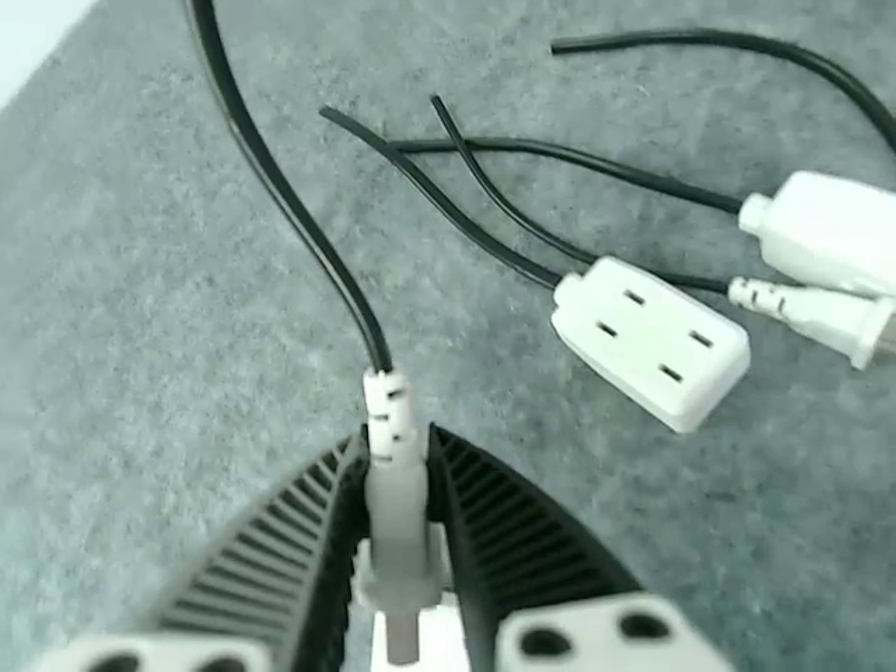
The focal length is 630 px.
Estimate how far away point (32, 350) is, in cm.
29.6
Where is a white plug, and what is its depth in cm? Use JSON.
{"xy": [676, 356], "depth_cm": 17.0}
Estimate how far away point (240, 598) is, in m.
0.08
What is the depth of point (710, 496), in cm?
17.7
